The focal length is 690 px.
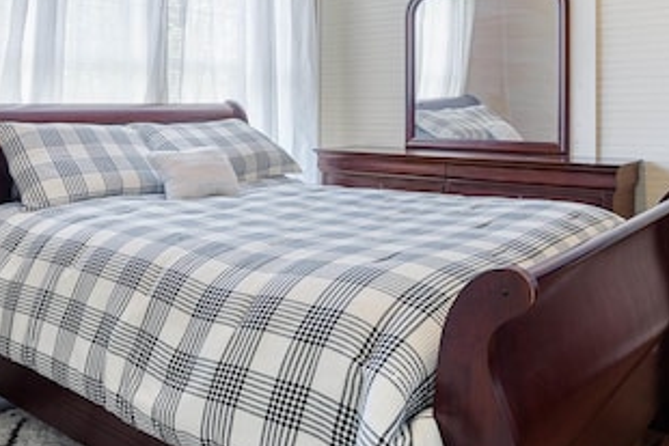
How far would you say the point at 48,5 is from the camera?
2.82 metres

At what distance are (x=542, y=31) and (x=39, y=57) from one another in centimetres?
247

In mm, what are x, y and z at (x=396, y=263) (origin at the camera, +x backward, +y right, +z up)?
(-1649, 141, -90)

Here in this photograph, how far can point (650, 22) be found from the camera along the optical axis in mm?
3292

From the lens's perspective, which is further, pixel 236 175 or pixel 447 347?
pixel 236 175

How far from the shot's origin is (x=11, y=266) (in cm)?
225

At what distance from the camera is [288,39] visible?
4123mm

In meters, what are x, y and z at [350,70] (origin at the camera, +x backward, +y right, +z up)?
(-4.40, 0.10, 0.99)

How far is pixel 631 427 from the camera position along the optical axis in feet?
7.03

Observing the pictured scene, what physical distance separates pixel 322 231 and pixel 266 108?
6.63 ft

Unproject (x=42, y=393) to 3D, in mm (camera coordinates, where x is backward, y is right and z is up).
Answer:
(-2228, -924, -529)

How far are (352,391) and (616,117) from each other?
261 cm

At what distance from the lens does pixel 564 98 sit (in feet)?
11.6

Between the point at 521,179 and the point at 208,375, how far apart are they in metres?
2.17

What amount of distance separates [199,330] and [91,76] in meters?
1.91

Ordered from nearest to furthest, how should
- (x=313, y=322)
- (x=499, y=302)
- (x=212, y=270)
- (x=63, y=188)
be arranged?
(x=499, y=302) < (x=313, y=322) < (x=212, y=270) < (x=63, y=188)

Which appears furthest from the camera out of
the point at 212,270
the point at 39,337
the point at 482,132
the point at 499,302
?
the point at 482,132

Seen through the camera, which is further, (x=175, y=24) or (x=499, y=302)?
(x=175, y=24)

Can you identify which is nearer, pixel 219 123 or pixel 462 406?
pixel 462 406

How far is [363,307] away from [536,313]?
14.0 inches

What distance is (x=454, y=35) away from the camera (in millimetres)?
3874

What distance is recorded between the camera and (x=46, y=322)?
6.73 feet

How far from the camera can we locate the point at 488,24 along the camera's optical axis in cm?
375
